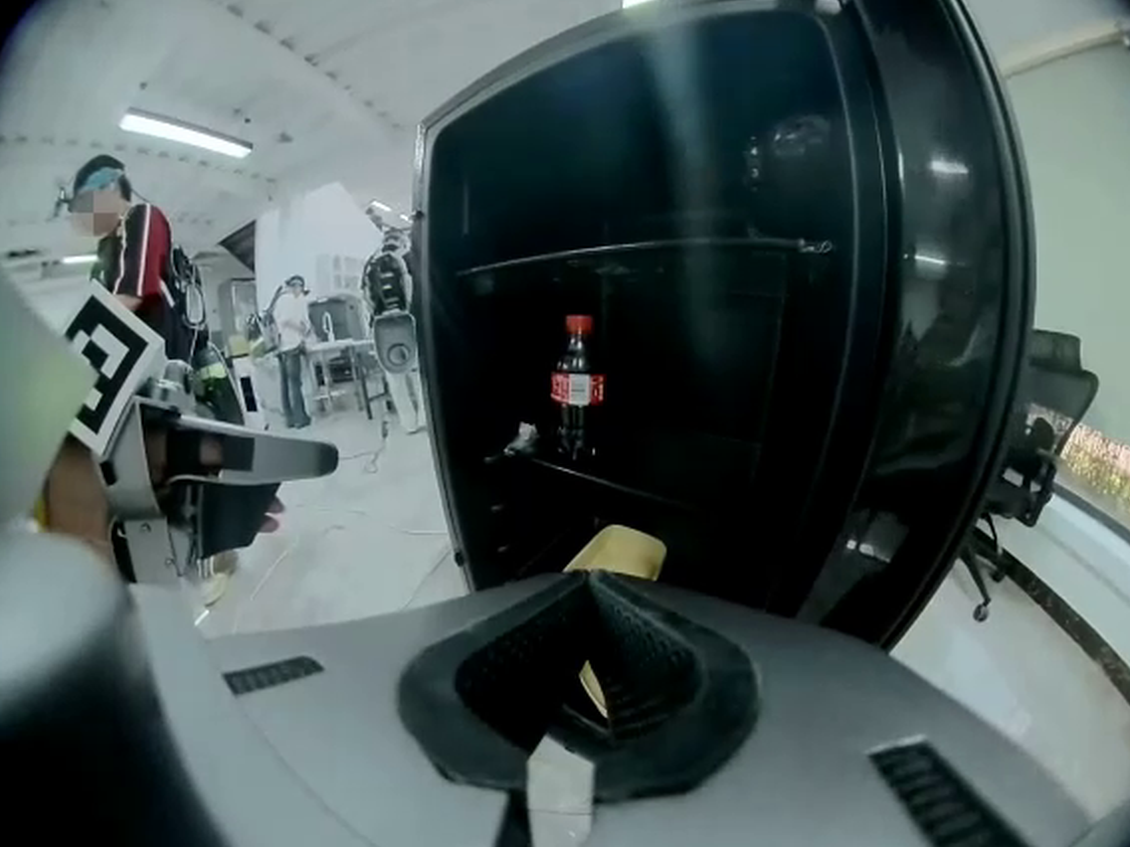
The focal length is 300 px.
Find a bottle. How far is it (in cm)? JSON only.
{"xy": [575, 386], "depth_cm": 29.5}
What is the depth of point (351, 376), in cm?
271.0
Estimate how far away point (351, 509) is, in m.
1.25
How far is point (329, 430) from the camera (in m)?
2.17
